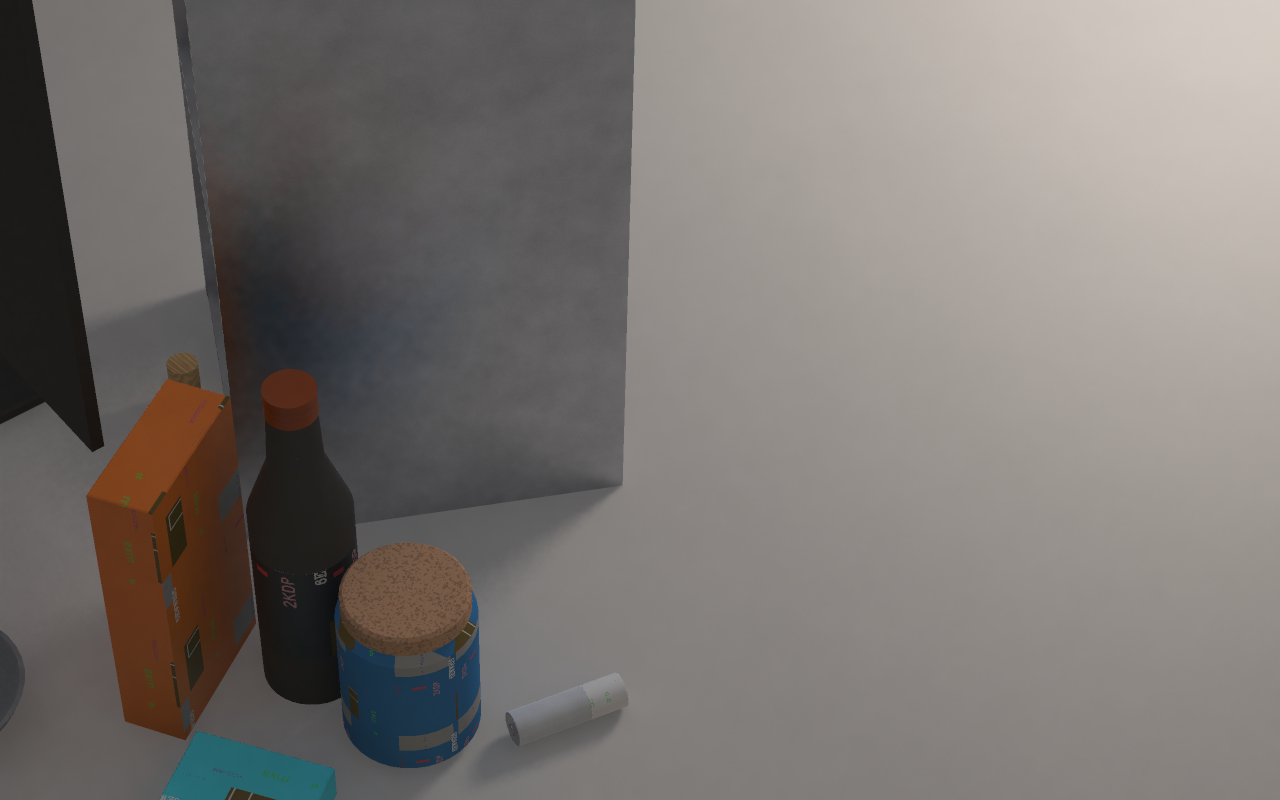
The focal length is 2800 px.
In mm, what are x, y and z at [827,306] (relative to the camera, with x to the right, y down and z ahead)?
(127, -63, 1888)

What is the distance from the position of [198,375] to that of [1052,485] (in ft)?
1.804

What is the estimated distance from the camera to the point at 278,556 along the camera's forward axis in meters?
1.547

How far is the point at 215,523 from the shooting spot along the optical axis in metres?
1.571

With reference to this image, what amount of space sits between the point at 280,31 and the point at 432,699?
0.379 m

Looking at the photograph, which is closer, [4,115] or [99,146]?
[4,115]

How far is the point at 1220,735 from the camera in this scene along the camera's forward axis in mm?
1635

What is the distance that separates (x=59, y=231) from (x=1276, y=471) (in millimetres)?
791

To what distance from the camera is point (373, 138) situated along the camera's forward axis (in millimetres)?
1525

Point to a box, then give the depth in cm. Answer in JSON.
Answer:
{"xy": [173, 557], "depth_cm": 152.3}

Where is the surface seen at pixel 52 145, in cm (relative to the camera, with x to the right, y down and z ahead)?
(-30.1, -13.1, 143.4)

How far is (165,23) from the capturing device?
6.859ft

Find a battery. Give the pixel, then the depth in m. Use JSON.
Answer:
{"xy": [566, 709], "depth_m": 1.614}

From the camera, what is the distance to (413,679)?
1.542m

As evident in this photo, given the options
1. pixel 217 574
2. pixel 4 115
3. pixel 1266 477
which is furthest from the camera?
pixel 1266 477

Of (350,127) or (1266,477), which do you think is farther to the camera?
(1266,477)

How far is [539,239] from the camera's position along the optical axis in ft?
5.263

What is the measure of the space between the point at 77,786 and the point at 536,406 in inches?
13.90

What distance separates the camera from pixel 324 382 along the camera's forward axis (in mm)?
1647
